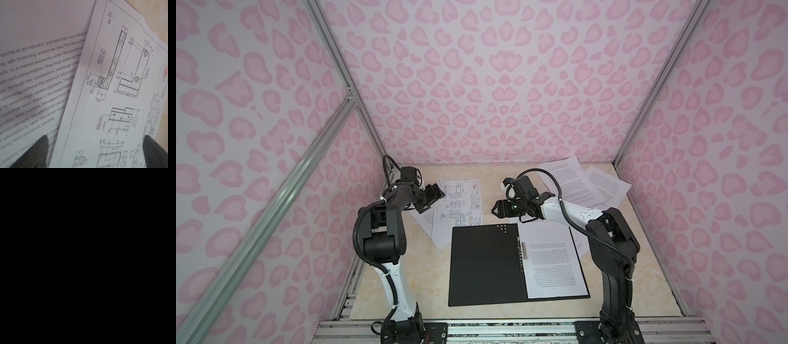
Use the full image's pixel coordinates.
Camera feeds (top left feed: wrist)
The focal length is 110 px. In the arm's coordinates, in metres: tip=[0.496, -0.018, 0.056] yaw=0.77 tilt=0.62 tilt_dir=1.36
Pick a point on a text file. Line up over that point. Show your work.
Text file: pixel (9, 57)
Going straight down, the gripper lands at: (75, 119)
Error right in the picture ≈ -0.056 m
Error up in the picture ≈ 0.067 m
Picture right, in the arm's axes = (cos(yaw), sin(yaw)) = (cos(0.77), sin(0.77)) = (0.718, 0.696)
Picture up, in the arm's axes = (-sin(yaw), cos(yaw)) = (-0.696, 0.718)
Move = error right × picture right + error up × picture up = -0.056 × (0.718, 0.696) + 0.067 × (-0.696, 0.718) = (-0.087, 0.009) m
New position = tip + move = (0.496, -0.018) + (-0.087, 0.009) = (0.409, -0.009) m
Length of the move = √((-0.087)² + 0.009²) = 0.087 m
Lined up before the move (within 0.02 m)? 0.087 ≥ 0.02, so no
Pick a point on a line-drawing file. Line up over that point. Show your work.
Line-drawing file: pixel (120, 82)
Going straight down, the gripper lands at: (75, 119)
Error right in the picture ≈ 0.069 m
Error up in the picture ≈ 0.036 m
Picture right, in the arm's axes = (cos(yaw), sin(yaw)) = (cos(0.77), sin(0.77)) = (0.718, 0.696)
Picture up, in the arm's axes = (-sin(yaw), cos(yaw)) = (-0.696, 0.718)
Move = error right × picture right + error up × picture up = 0.069 × (0.718, 0.696) + 0.036 × (-0.696, 0.718) = (0.024, 0.074) m
New position = tip + move = (0.496, -0.018) + (0.024, 0.074) = (0.520, 0.056) m
Length of the move = √(0.024² + 0.074²) = 0.078 m
Lined up before the move (within 0.02 m)? 0.078 ≥ 0.02, so no
